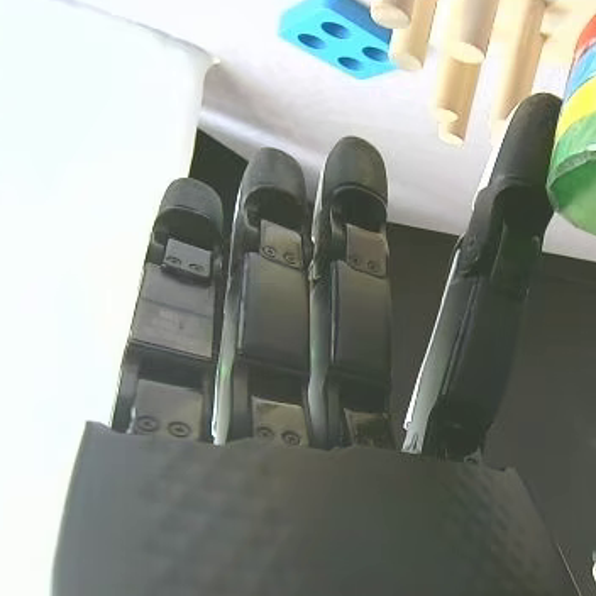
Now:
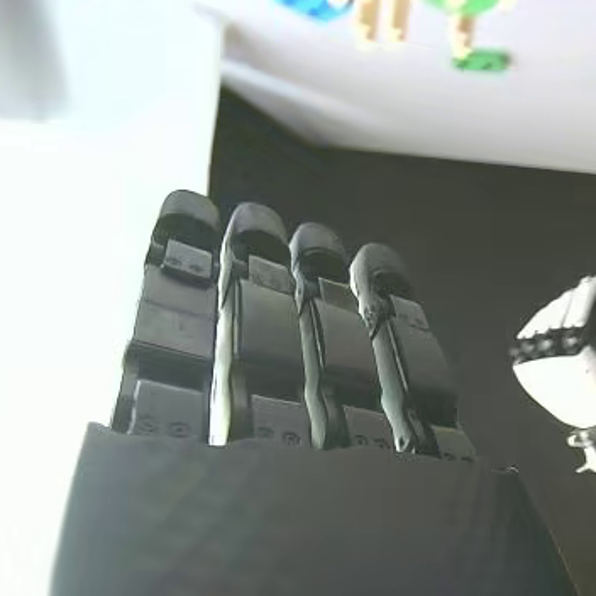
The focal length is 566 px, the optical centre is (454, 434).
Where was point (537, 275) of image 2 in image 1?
[581, 379]
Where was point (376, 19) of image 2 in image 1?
[469, 99]
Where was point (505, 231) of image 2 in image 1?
[548, 326]
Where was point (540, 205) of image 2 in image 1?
[592, 298]
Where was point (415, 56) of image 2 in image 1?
[487, 135]
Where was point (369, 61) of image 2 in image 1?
[416, 134]
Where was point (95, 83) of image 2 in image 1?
out of view
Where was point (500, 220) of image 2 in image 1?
[543, 313]
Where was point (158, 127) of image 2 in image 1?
[90, 208]
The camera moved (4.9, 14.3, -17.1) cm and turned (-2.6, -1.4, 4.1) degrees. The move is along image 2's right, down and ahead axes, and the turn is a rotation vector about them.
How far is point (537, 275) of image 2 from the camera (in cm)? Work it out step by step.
In image 1: (581, 379)
Lens distortion: small
With the camera's turn undone = (581, 379) rotated by (2.6, 1.4, -4.1) degrees = (591, 343)
Parallax in y = 343 - 275 = 68 px
Pixels from centre = 343 - 434 = -91 px
Depth = (focal length * move down - pixels from centre * move ahead) / parallax = (566 * 14.3 - (-91) * (-17.1)) / 68 = (8093.8 - 1556.1) / 68 = 6537.7 / 68 = 96.1 cm
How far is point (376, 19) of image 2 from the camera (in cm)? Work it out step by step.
In image 1: (469, 99)
Lens distortion: too large to triangulate
Depth: about 34.1 cm
